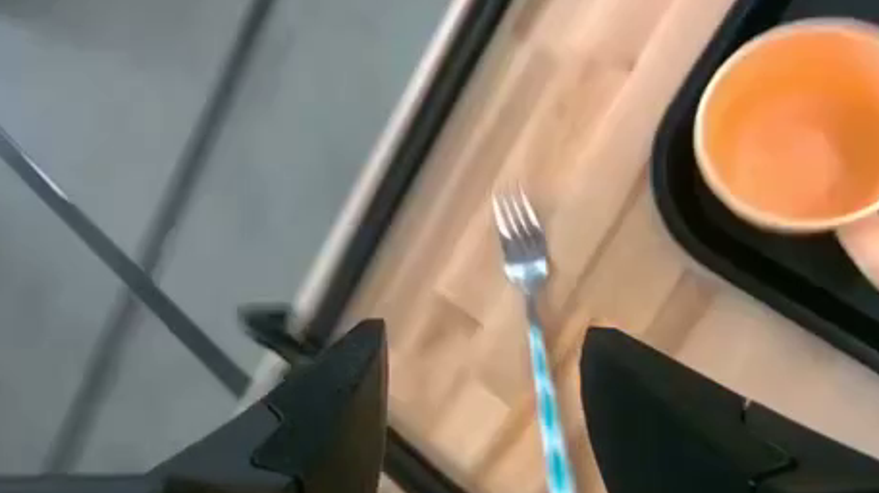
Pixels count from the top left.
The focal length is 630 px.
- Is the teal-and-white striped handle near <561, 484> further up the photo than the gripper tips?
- No
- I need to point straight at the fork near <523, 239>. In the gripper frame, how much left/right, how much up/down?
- Right: 5.1 cm / down: 8.3 cm
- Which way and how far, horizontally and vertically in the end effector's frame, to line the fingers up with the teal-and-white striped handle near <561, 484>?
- Right: 7.1 cm / down: 21.4 cm
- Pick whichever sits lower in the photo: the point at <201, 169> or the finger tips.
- The finger tips
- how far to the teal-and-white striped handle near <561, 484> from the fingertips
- About 30.7 cm
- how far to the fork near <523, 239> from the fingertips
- About 30.0 cm
